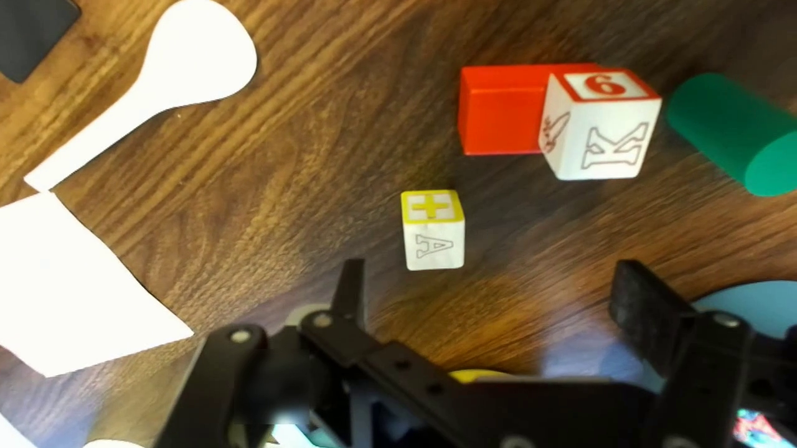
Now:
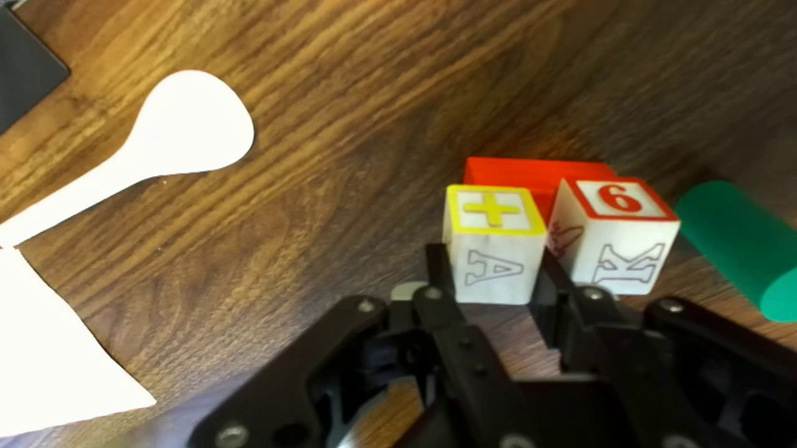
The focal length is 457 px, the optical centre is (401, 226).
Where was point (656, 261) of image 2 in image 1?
[641, 142]
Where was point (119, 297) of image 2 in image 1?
[149, 233]
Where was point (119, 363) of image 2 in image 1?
[156, 298]
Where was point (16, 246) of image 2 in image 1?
[51, 190]
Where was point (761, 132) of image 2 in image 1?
[749, 18]
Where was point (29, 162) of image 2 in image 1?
[53, 105]
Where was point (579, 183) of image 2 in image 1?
[567, 76]
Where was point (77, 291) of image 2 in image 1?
[111, 230]
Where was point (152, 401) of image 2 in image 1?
[189, 332]
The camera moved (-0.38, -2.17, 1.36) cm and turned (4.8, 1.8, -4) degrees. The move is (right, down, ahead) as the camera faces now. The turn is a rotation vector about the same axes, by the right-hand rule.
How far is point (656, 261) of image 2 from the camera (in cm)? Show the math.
In image 1: (641, 142)
Lens distortion: small
Without the rotation = (641, 142) rotated by (-4.8, -1.8, 4) degrees = (624, 198)
Parallax in y = 198 - 261 = -63 px
Pixels from centre = 198 - 226 = -28 px
Depth = (focal length * move down - pixels from centre * move ahead) / parallax = (457 * (-2.17) - (-28) * 1.36) / (-63) = (-991.69 - (-38.08)) / (-63) = -953.61 / (-63) = 15.1 cm
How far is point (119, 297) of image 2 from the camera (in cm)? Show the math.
In image 1: (149, 233)
Lens distortion: small
Without the rotation = (149, 233) rotated by (-4.8, -1.8, 4) degrees = (128, 253)
Parallax in y = 253 - 297 = -44 px
Pixels from centre = 253 - 226 = 27 px
Depth = (focal length * move down - pixels from centre * move ahead) / parallax = (457 * (-2.17) - 27 * 1.36) / (-44) = (-991.69 - 36.72) / (-44) = -1028.41 / (-44) = 23.4 cm
